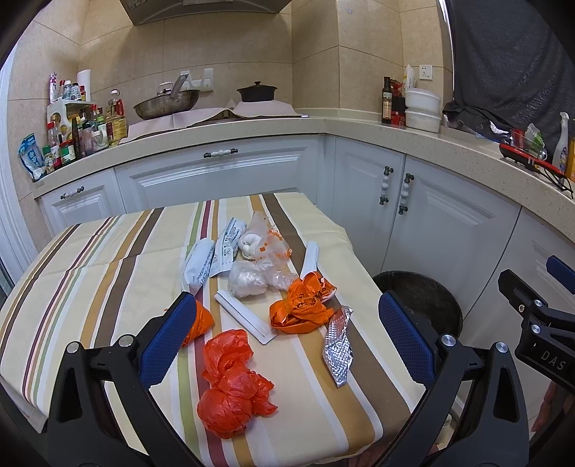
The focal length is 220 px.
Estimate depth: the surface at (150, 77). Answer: About 31.9 inches.
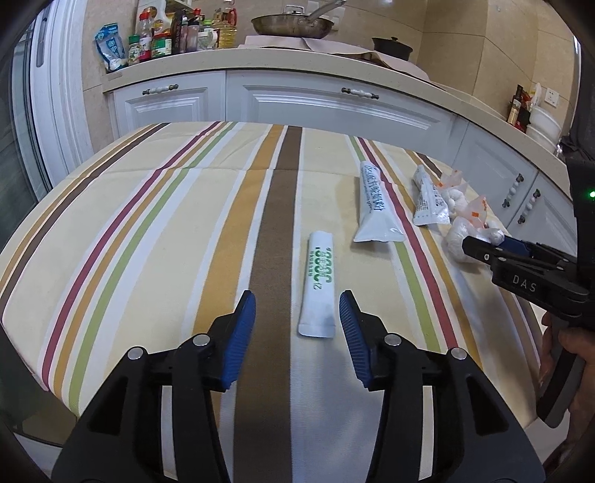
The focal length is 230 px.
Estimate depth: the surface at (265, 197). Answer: About 9.2 inches.
